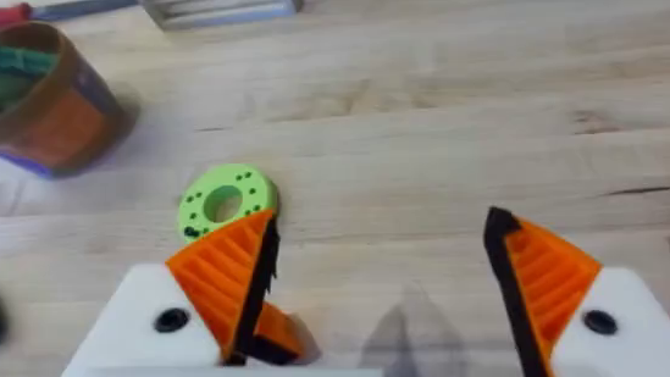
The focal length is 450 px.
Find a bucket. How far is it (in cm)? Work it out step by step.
Position in the image: (50, 134)
Edge pixels: (44, 176), (62, 34)
Span in the image = sqrt((62 - 44)**2 + (176 - 34)**2) = 143 px
Real span ~ 14.5 cm
Distance = focal length * real span / span in the image = 450 * 14.5 / 143 = 45.6 cm
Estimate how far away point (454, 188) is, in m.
0.383
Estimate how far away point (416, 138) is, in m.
0.414
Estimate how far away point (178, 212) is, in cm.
40.2
